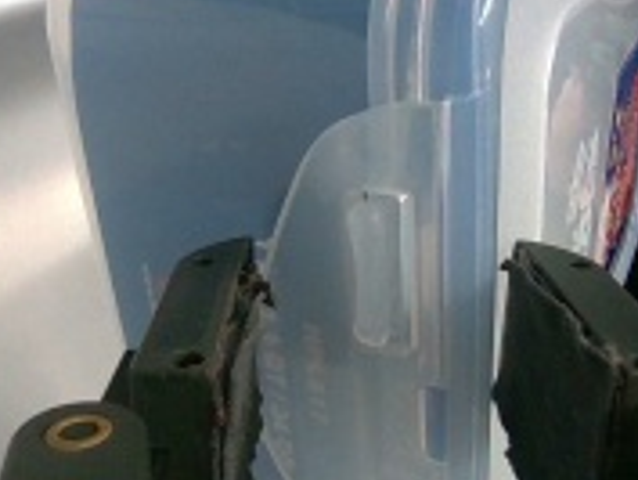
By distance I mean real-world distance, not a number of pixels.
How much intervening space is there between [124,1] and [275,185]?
0.03 m

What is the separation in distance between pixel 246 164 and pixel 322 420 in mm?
40

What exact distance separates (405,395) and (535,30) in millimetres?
56

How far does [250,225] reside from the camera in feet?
0.37

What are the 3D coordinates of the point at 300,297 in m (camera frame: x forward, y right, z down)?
(0.108, -0.003, 0.008)

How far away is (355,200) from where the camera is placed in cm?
9.8

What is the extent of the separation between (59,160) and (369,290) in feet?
0.36

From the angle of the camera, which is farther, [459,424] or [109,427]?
[459,424]

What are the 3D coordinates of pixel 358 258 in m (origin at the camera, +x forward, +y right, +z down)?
(0.100, 0.005, 0.002)

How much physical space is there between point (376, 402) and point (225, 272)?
29 millimetres

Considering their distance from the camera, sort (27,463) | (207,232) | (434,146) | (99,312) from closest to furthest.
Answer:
(27,463), (434,146), (207,232), (99,312)

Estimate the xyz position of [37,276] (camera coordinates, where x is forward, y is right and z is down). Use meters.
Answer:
(0.166, -0.060, 0.008)

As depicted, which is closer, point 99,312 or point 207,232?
point 207,232

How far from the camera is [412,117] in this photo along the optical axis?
0.298ft

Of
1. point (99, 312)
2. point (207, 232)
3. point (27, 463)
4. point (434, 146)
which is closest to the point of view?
point (27, 463)

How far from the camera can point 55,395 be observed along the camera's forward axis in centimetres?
15.7

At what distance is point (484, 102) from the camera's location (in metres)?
0.09

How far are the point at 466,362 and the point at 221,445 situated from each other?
0.119ft

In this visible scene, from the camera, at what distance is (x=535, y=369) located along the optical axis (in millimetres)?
92

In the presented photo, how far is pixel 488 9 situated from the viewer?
0.09m

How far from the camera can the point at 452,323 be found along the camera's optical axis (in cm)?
9.7

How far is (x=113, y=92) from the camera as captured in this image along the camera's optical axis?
11.6cm

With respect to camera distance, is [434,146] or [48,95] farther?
[48,95]
